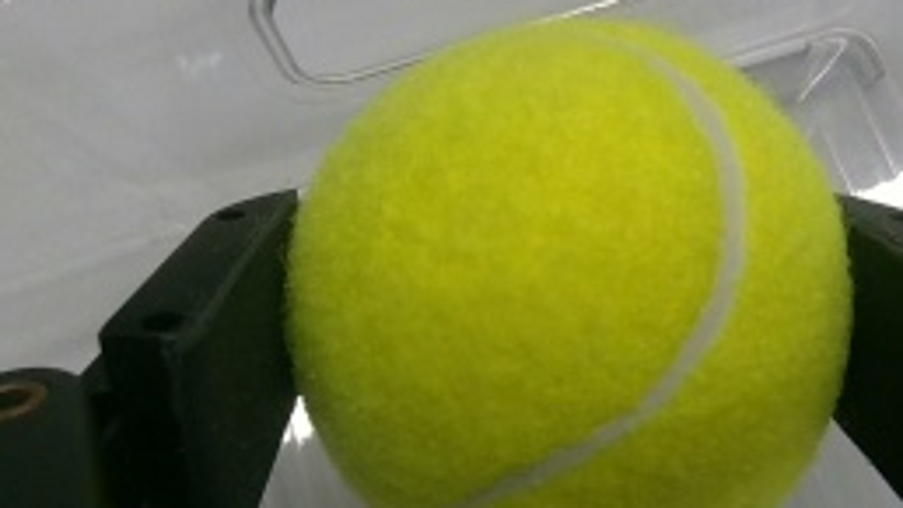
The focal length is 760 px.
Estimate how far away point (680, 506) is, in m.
0.082
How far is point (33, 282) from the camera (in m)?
0.159
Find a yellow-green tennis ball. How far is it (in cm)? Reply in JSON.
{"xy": [572, 289], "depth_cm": 7.7}
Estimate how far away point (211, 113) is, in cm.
16.7
